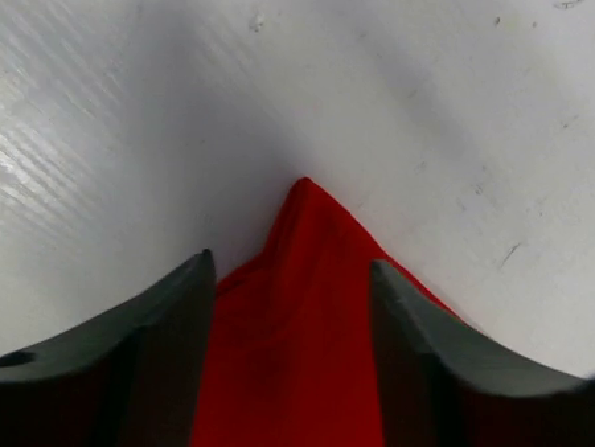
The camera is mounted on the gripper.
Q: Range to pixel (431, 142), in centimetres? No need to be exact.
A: Somewhere near 19 centimetres.
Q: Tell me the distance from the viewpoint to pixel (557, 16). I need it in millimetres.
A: Approximately 189 millimetres.
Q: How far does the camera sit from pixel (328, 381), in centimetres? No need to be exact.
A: 22 centimetres.
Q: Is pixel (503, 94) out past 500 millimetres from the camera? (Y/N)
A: N
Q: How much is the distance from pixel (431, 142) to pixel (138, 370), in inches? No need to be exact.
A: Around 6 inches.
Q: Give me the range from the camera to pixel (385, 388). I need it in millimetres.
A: It's roughly 117 millimetres from the lens.
